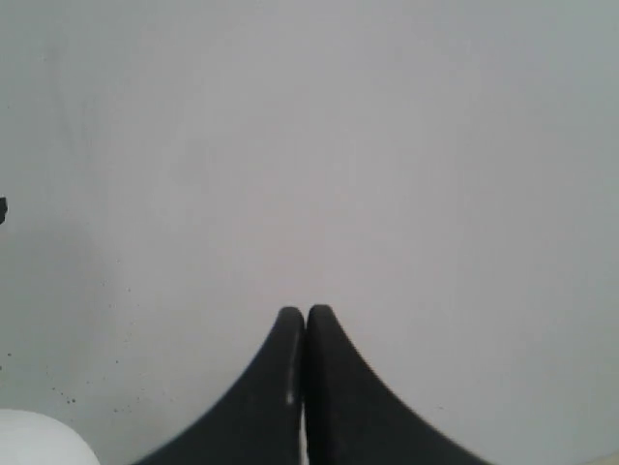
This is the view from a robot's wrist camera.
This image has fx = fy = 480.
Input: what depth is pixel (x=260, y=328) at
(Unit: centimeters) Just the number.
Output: 69
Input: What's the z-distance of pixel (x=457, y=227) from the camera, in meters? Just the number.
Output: 0.65
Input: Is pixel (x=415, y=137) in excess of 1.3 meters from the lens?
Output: no
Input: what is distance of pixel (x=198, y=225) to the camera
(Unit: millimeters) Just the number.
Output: 720
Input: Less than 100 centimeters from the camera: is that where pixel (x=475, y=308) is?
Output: yes
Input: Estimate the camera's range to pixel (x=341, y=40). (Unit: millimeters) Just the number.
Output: 691
